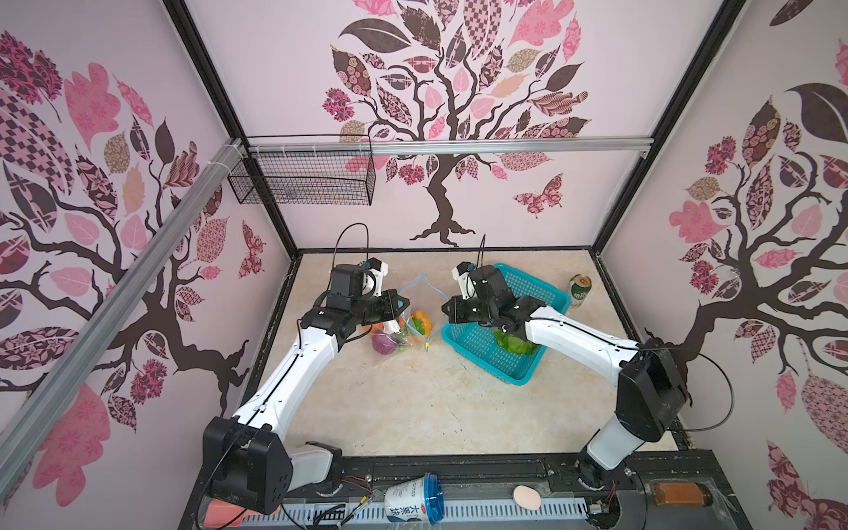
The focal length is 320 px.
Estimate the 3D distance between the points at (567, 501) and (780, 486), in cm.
40.5
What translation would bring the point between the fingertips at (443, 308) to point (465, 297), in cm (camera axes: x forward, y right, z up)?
-8.4, 5.1, 3.2
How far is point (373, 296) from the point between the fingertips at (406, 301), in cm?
12.7
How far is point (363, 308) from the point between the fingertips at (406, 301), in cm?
15.7
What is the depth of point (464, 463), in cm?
78.9
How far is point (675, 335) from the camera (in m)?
0.857
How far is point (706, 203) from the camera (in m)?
0.781
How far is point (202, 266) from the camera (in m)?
0.793
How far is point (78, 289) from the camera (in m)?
0.518
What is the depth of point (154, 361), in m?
0.658
